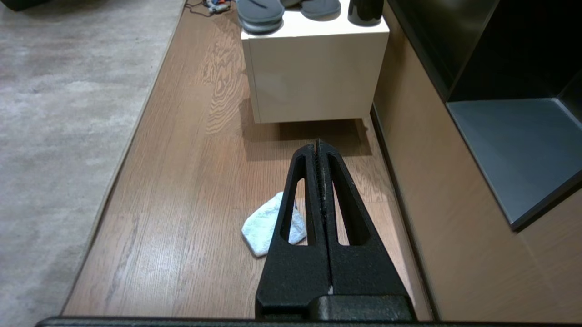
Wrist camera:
When point (36, 263) and point (517, 209) are compared by camera distance, the farther is point (36, 263).
Point (100, 150) sits 102cm from the camera.
Point (308, 85) lies at a distance from point (517, 209) of about 58cm.
Looking through the camera, point (102, 30) is about 153cm away.
The z-distance from the camera to point (82, 16) is 162cm.
Looking through the camera, point (504, 192) is about 44cm away.
The scene depth at point (308, 85) is 84cm.
